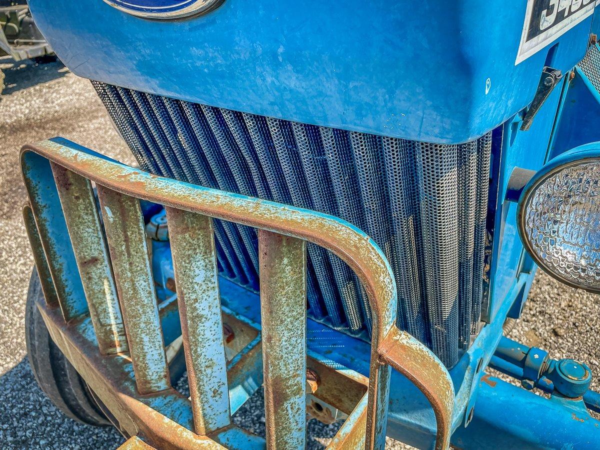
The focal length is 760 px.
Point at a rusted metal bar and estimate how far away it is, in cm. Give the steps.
Pixel: (201, 317)
Endpoints: (186, 211), (212, 431)
Size in the image = sqrt((212 - 186)^2 + (431 - 211)^2) = 222 px
Real size ≈ 26.8 cm
Distance = focal length * real size / size in the image = 760 * 26.8 / 222 = 91.7 cm
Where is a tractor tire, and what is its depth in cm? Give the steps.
Pixel: (65, 372)
Endpoints: (25, 331), (120, 429)
Size in the image = sqrt((120 - 25)^2 + (429 - 331)^2) = 136 px
Real size ≈ 26.5 cm
Distance = focal length * real size / size in the image = 760 * 26.5 / 136 = 148.1 cm
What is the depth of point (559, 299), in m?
1.977
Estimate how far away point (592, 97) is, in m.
1.191
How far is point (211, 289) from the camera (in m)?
0.912
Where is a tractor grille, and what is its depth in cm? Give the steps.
Pixel: (342, 186)
Endpoints: (93, 81), (480, 270)
Size in the image = sqrt((480 - 93)^2 + (270 - 81)^2) = 431 px
Real size ≈ 58.5 cm
Distance = focal length * real size / size in the image = 760 * 58.5 / 431 = 103.2 cm
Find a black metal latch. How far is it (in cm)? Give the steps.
Pixel: (541, 94)
Endpoints: (522, 131), (554, 69)
Size in the image = sqrt((554 - 522)^2 + (131 - 69)^2) = 70 px
Real size ≈ 8.7 cm
Distance = focal length * real size / size in the image = 760 * 8.7 / 70 = 94.5 cm
